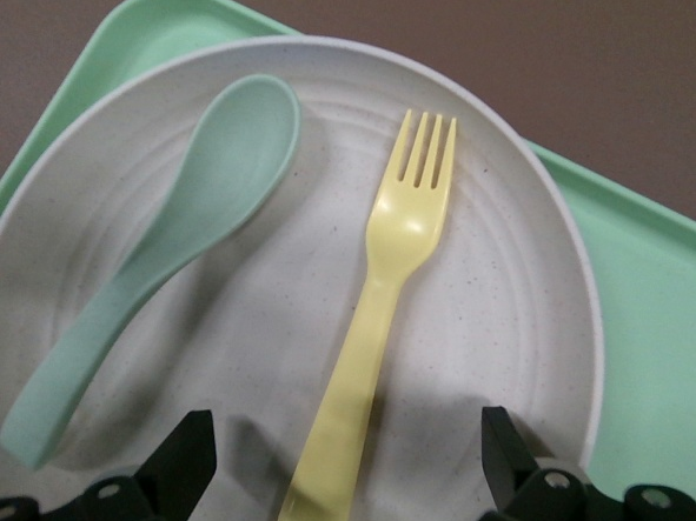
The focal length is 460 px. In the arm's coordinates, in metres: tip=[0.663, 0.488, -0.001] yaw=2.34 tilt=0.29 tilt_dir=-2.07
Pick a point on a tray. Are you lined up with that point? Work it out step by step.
Tray: at (674, 278)
Spot straight below the gripper: (349, 421)
Error right in the picture: about 0.114 m
Error up in the picture: about 0.049 m
Picture right, in the arm's axes = (cos(yaw), sin(yaw)) = (cos(2.34), sin(2.34)) = (-0.696, 0.718)
Picture up, in the arm's axes = (-sin(yaw), cos(yaw)) = (-0.718, -0.696)
Move = error right * picture right + error up * picture up = 0.114 * (-0.696, 0.718) + 0.049 * (-0.718, -0.696) = (-0.115, 0.048) m
New position = tip + move = (0.663, 0.488) + (-0.115, 0.048) = (0.548, 0.536) m
Length of the move = sqrt((-0.115)^2 + 0.048^2) = 0.125 m
Lined up (within 0.02 m)? 0.125 >= 0.02, so no
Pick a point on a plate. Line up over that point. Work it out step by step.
Plate: at (498, 325)
Spot straight below the gripper: (349, 421)
Error right in the picture: about 0.052 m
Error up in the picture: about 0.034 m
Picture right, in the arm's axes = (cos(yaw), sin(yaw)) = (cos(2.34), sin(2.34)) = (-0.696, 0.718)
Picture up, in the arm's axes = (-sin(yaw), cos(yaw)) = (-0.718, -0.696)
Move = error right * picture right + error up * picture up = 0.052 * (-0.696, 0.718) + 0.034 * (-0.718, -0.696) = (-0.061, 0.014) m
New position = tip + move = (0.663, 0.488) + (-0.061, 0.014) = (0.602, 0.502) m
Length of the move = sqrt((-0.061)^2 + 0.014^2) = 0.063 m
Lined up before the move (within 0.02 m)? 0.063 >= 0.02, so no
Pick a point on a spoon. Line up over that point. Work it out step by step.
Spoon: at (244, 141)
Spot straight below the gripper: (349, 421)
Error right in the picture: about -0.032 m
Error up in the picture: about 0.098 m
Picture right, in the arm's axes = (cos(yaw), sin(yaw)) = (cos(2.34), sin(2.34)) = (-0.696, 0.718)
Picture up, in the arm's axes = (-sin(yaw), cos(yaw)) = (-0.718, -0.696)
Move = error right * picture right + error up * picture up = -0.032 * (-0.696, 0.718) + 0.098 * (-0.718, -0.696) = (-0.048, -0.091) m
New position = tip + move = (0.663, 0.488) + (-0.048, -0.091) = (0.615, 0.397) m
Length of the move = sqrt((-0.048)^2 + (-0.091)^2) = 0.103 m
Lined up before the move (within 0.02 m)? 0.103 >= 0.02, so no
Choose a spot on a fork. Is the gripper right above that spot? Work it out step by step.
Fork: at (404, 227)
Spot straight below the gripper: (349, 421)
Error right in the picture: about 0.022 m
Error up in the picture: about 0.067 m
Picture right, in the arm's axes = (cos(yaw), sin(yaw)) = (cos(2.34), sin(2.34)) = (-0.696, 0.718)
Picture up, in the arm's axes = (-sin(yaw), cos(yaw)) = (-0.718, -0.696)
Move = error right * picture right + error up * picture up = 0.022 * (-0.696, 0.718) + 0.067 * (-0.718, -0.696) = (-0.063, -0.031) m
New position = tip + move = (0.663, 0.488) + (-0.063, -0.031) = (0.600, 0.457) m
Length of the move = sqrt((-0.063)^2 + (-0.031)^2) = 0.070 m
Lined up (within 0.02 m)? 0.070 >= 0.02, so no
